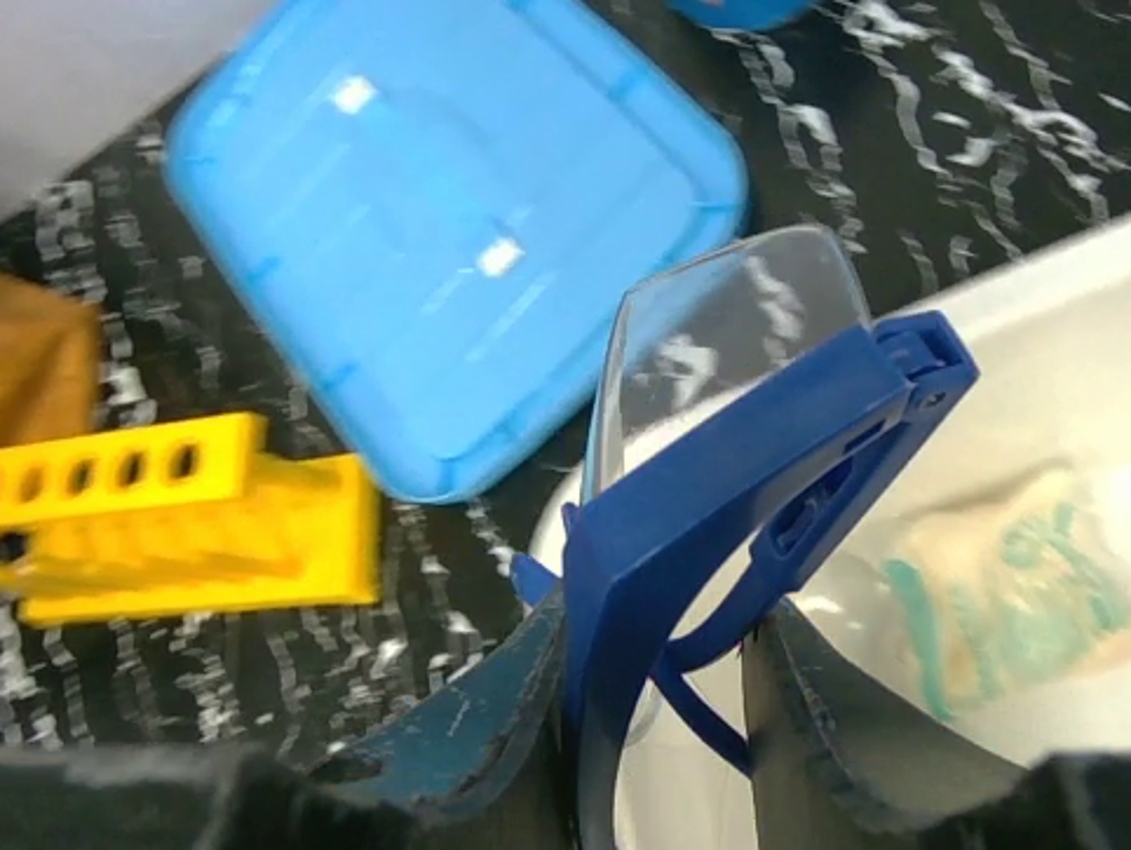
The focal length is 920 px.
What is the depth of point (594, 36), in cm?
48.5
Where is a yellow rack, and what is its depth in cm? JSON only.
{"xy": [294, 527], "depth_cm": 47.7}
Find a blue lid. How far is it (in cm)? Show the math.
Pixel: (435, 167)
Endpoints: (284, 355), (606, 24)
Span in the image = √((606 - 284)² + (355 - 24)²) = 462 px
Actual span ≈ 25.0 cm
Depth = focal length × actual span / span in the image = 920 × 25.0 / 462 = 49.8 cm
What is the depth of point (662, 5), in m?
0.486
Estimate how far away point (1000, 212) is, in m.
0.405
